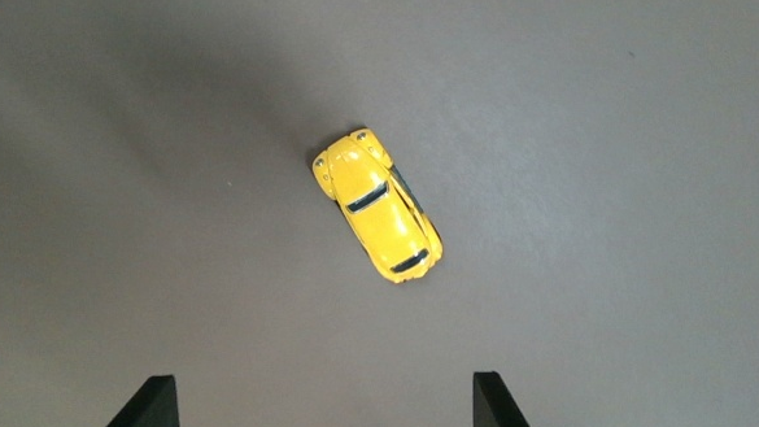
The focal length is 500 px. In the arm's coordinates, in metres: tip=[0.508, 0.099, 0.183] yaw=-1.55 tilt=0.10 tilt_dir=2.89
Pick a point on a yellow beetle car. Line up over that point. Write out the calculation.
Yellow beetle car: pixel (354, 171)
Going straight down, the gripper lands at: (348, 229)
Gap right in the image ≈ 0.006 m
Gap up in the image ≈ 0.045 m
Image right, in the arm's axes = (cos(yaw), sin(yaw)) = (cos(-1.55), sin(-1.55)) = (0.021, -1.000)
Image up, in the arm's axes = (-sin(yaw), cos(yaw)) = (1.000, 0.021)
Move = gap right * image right + gap up * image up = 0.006 * (0.021, -1.000) + 0.045 * (1.000, 0.021) = (0.045, -0.005) m
Target = tip + move = (0.508, 0.099) + (0.045, -0.005) = (0.553, 0.094) m
Distance to move = sqrt(0.045^2 + (-0.005)^2) = 0.045 m
Lined up to begin with (within 0.02 m)? 0.045 >= 0.02, so no
